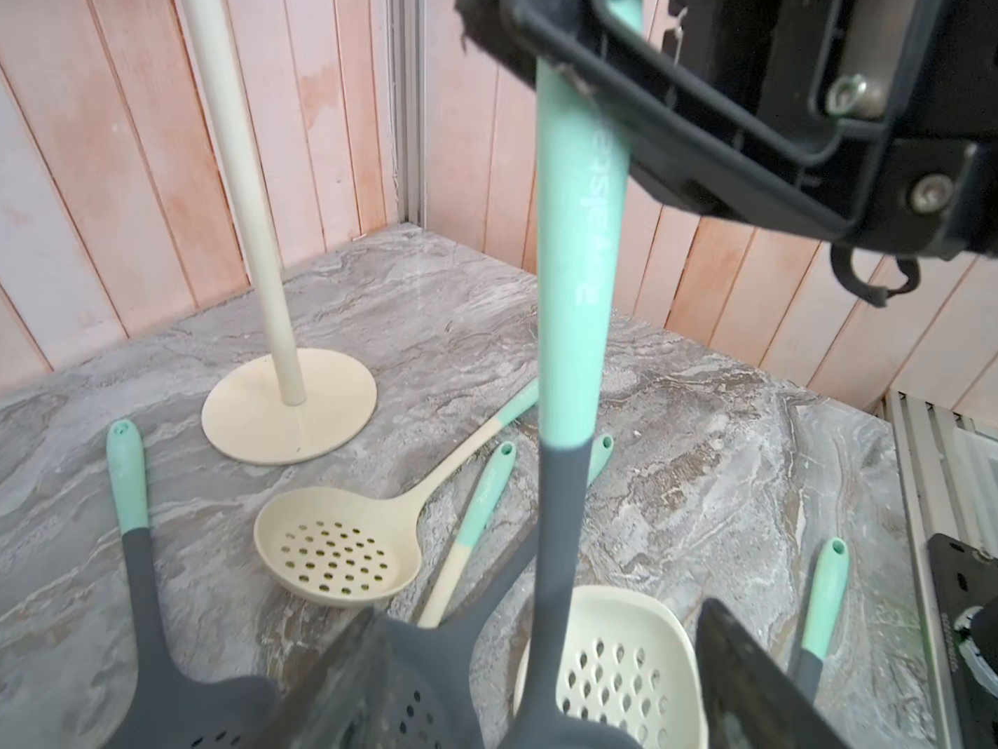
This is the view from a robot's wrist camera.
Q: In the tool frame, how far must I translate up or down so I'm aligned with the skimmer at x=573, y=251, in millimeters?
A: 64 up
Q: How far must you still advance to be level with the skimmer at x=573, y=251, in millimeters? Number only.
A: 25
